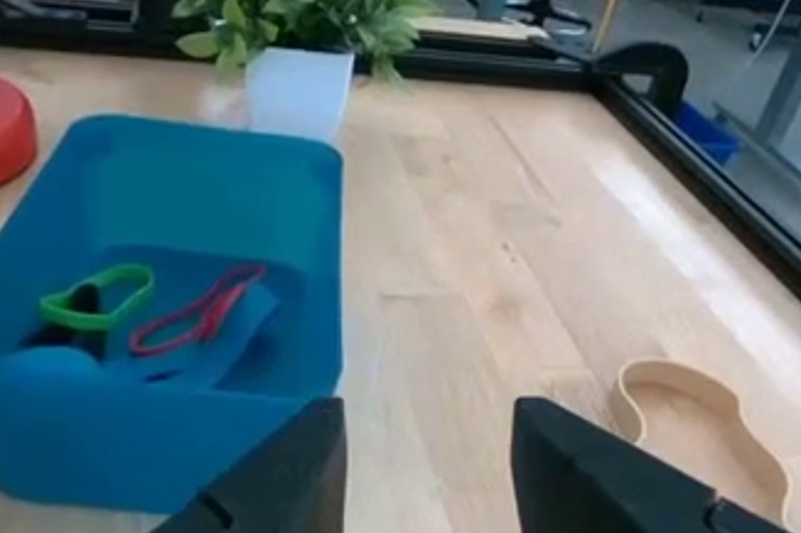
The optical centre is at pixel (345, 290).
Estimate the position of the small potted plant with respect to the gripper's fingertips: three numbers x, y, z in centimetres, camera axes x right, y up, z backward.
-3.9, 18.4, -33.9
